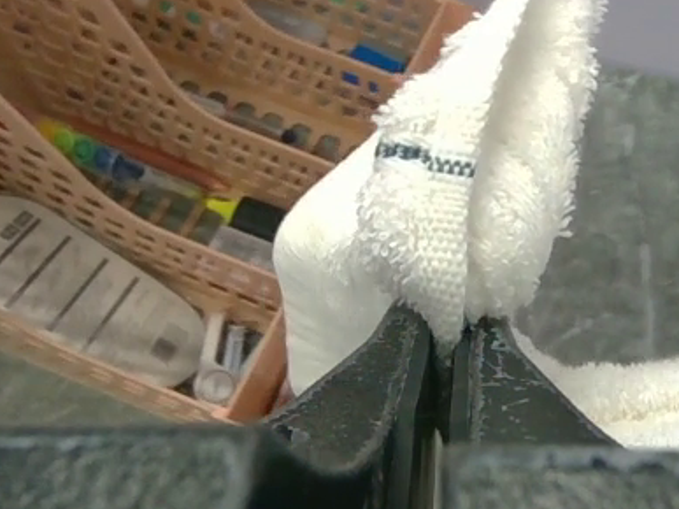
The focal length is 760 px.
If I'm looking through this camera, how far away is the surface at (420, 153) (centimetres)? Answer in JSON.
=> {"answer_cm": 10.6}
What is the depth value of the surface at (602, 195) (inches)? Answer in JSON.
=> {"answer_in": 22.2}
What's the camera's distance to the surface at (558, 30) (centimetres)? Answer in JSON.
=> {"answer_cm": 10.7}
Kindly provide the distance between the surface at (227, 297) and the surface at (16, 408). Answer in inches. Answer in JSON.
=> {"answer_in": 5.6}
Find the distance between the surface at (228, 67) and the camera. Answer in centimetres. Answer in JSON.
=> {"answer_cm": 59.7}
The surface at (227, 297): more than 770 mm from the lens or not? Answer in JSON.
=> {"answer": false}
